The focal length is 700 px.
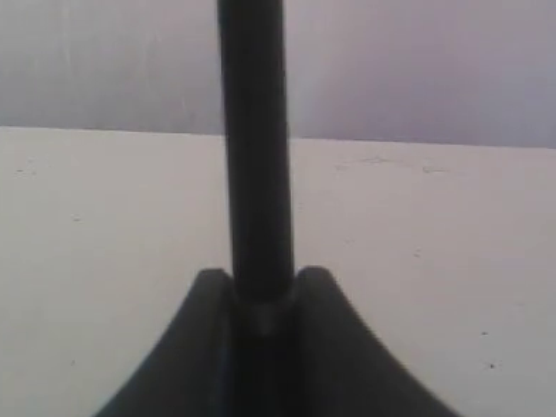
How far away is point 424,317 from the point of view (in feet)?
1.44

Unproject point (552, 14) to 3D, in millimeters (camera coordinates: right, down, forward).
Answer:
(217, -153, 552)

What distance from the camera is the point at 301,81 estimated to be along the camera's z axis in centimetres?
69.5

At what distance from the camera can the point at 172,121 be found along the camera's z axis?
0.82m

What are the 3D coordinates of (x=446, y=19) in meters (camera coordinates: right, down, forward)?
(0.143, -0.162, 0.591)

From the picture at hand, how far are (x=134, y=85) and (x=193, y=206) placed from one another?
0.935 ft

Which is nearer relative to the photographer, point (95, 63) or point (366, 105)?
point (366, 105)

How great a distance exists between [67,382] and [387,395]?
1.357 ft

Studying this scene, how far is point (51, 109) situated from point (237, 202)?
86.5 centimetres

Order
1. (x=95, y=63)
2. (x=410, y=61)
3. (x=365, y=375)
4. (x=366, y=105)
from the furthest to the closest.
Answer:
(x=95, y=63) → (x=366, y=105) → (x=410, y=61) → (x=365, y=375)

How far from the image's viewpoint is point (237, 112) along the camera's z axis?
97 mm

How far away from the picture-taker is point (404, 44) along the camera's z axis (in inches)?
24.46

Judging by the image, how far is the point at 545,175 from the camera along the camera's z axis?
1.713 ft

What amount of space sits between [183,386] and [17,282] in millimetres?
507

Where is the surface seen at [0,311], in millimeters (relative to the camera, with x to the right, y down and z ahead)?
(-208, 76, 529)

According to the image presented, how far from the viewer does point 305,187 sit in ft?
1.88

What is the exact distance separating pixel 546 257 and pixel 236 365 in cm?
38.9

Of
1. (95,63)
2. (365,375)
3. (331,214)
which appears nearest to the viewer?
(365,375)

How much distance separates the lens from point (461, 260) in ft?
1.54

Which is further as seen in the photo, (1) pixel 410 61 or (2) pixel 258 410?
(1) pixel 410 61

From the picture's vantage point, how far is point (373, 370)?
8.7 cm

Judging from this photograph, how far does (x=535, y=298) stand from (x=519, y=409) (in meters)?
0.08

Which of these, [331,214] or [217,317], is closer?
[217,317]
